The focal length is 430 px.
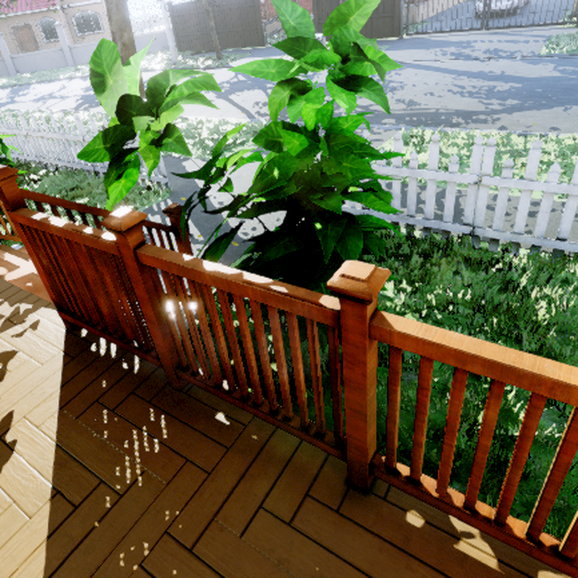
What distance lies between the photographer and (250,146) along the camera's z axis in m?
8.64

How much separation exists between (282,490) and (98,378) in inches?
51.9

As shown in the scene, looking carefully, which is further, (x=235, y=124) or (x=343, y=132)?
(x=235, y=124)

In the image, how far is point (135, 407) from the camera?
2.34 meters

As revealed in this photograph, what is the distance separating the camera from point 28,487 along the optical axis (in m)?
2.02

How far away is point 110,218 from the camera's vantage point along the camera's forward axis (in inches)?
70.2

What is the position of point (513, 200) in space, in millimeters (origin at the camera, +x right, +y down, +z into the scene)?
(2825, -1144, 5567)

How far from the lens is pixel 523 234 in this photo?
4.47m

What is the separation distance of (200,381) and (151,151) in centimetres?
181

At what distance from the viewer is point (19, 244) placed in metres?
5.62

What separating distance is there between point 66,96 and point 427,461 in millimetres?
19859

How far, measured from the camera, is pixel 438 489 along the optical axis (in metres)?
1.67

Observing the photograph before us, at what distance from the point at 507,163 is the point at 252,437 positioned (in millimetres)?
3583

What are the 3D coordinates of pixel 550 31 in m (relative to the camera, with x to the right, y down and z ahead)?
(9.07, -9.04, 14.93)

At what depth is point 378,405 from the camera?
317cm

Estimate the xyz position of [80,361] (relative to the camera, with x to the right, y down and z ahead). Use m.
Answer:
(-1.33, 0.45, 2.67)

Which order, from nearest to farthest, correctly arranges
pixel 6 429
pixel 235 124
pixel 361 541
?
pixel 361 541 → pixel 6 429 → pixel 235 124

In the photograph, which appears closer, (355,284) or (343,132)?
(355,284)

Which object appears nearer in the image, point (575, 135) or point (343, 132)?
point (343, 132)

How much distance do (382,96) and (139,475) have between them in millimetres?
3072

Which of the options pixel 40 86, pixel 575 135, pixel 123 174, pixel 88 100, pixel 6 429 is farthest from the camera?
pixel 40 86

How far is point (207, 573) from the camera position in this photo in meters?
1.70

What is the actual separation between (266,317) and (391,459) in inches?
61.4
